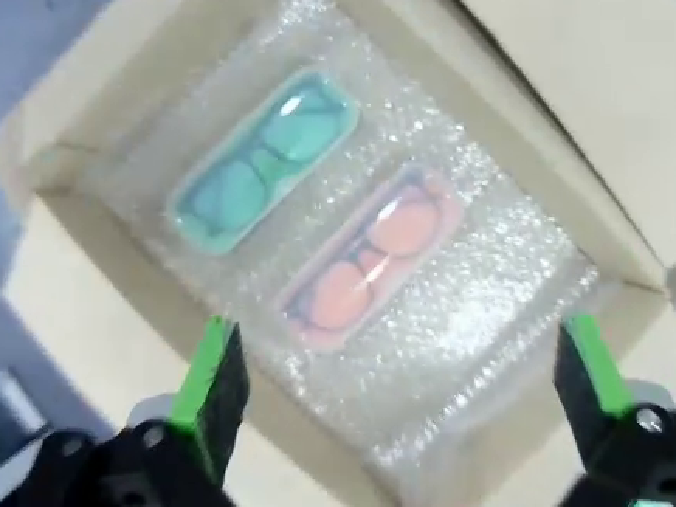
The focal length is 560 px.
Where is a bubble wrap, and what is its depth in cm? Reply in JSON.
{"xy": [444, 358], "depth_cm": 42.8}
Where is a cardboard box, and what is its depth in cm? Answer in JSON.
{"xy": [585, 14], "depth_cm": 37.6}
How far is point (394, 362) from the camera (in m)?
0.426
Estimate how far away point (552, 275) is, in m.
0.433
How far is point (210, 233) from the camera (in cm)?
42.4
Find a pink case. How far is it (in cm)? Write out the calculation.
Location: (413, 213)
Opposite edges: (295, 334), (445, 180)
Apparent size = √((445 - 295)² + (334 - 180)²) = 215 px
Physical size ≈ 16.9 cm
Depth = focal length × physical size / apparent size = 560 × 16.9 / 215 = 44.0 cm
